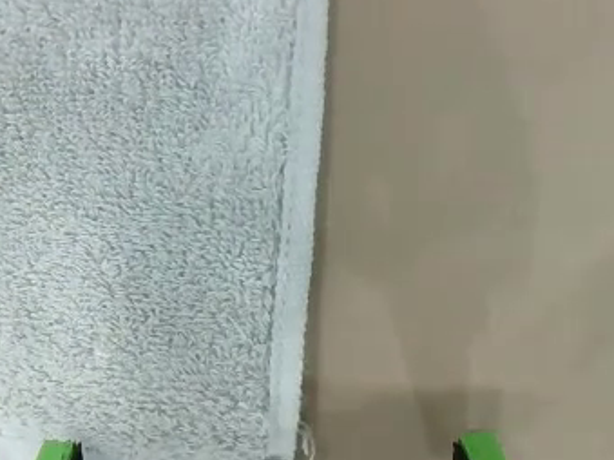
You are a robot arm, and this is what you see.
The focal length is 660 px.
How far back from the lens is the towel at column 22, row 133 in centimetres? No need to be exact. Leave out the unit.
13
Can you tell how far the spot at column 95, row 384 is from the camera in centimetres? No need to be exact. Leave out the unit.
14
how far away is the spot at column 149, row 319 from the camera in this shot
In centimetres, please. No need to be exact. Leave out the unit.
14
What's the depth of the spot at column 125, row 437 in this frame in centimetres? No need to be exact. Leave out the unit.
15
